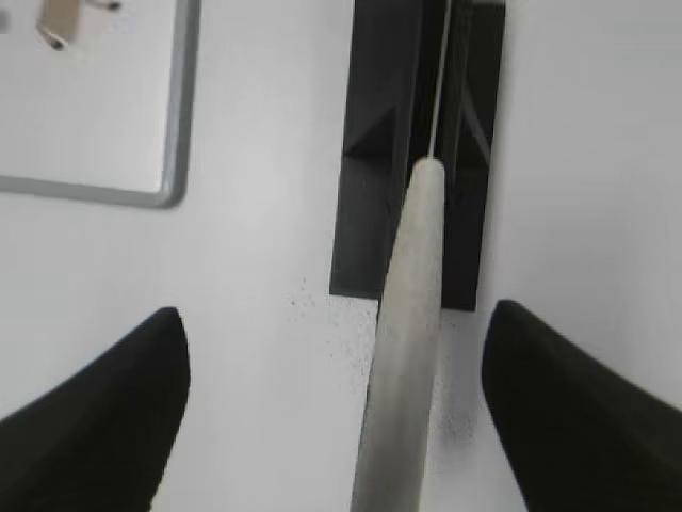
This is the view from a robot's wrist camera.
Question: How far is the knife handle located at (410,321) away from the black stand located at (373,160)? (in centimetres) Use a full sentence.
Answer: The estimated distance from the black stand located at (373,160) to the knife handle located at (410,321) is 15.2 cm.

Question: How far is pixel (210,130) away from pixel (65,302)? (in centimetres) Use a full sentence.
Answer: The estimated distance from pixel (65,302) to pixel (210,130) is 13.1 cm.

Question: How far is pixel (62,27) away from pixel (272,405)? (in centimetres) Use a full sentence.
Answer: The estimated distance from pixel (272,405) to pixel (62,27) is 24.0 cm.

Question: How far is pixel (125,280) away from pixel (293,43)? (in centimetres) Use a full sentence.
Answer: The estimated distance from pixel (293,43) to pixel (125,280) is 16.4 cm.

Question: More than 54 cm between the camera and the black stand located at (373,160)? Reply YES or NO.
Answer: NO

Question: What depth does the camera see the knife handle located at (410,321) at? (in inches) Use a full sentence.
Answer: The depth of the knife handle located at (410,321) is 5.7 in.

